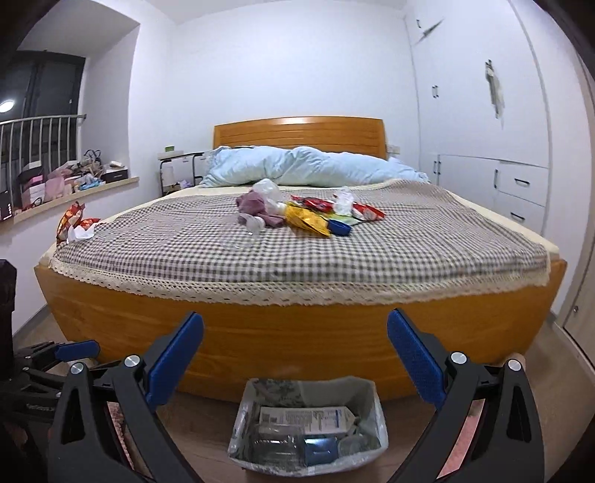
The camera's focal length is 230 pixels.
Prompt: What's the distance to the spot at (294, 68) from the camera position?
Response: The spot at (294, 68) sits 1.89 meters from the camera.

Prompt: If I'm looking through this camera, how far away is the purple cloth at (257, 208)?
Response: The purple cloth at (257, 208) appears at a camera distance of 0.50 meters.

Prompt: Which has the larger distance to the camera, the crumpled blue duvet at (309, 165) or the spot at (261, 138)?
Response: Measured from the camera, the farther of the crumpled blue duvet at (309, 165) and the spot at (261, 138) is the spot at (261, 138).

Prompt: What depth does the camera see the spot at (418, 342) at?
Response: The estimated depth of the spot at (418, 342) from the camera is 0.08 meters.

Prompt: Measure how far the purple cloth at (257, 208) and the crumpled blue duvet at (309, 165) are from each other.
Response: A string stretched from the purple cloth at (257, 208) to the crumpled blue duvet at (309, 165) would measure 0.78 meters.

